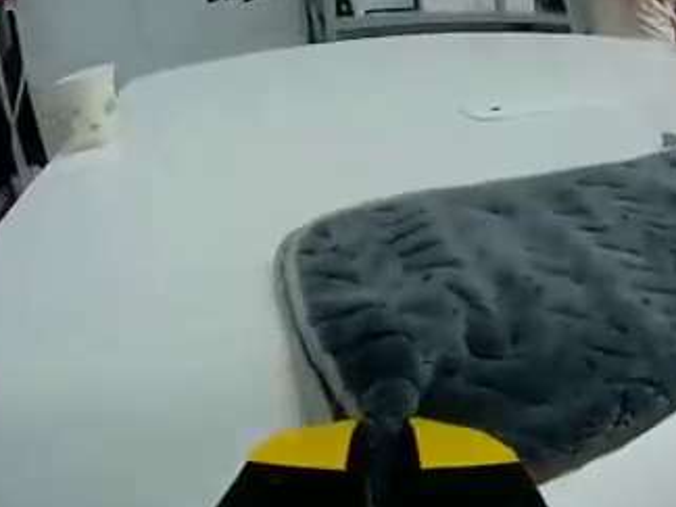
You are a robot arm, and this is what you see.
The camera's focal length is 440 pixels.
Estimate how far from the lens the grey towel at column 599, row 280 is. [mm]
Around 173 millimetres.
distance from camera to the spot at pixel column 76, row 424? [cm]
Around 14.6 centimetres.
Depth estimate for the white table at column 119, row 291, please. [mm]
Around 218 millimetres.
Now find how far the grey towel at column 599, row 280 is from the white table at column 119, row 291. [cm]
Around 24.0 centimetres.
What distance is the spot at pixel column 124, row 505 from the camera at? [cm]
Around 11.8 centimetres.
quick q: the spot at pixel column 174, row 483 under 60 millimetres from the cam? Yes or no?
No.
